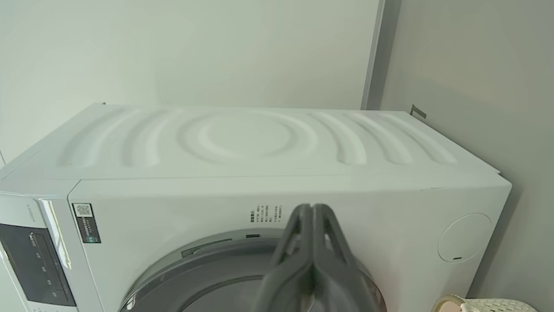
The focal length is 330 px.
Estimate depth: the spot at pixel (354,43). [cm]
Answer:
106.7 cm
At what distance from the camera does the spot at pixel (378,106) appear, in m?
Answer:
1.223 m
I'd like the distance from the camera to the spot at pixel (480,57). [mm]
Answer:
711 mm
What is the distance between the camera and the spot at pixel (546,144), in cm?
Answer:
51.9 cm
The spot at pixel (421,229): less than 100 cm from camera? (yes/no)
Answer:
yes
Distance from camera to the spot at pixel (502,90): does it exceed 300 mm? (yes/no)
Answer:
yes
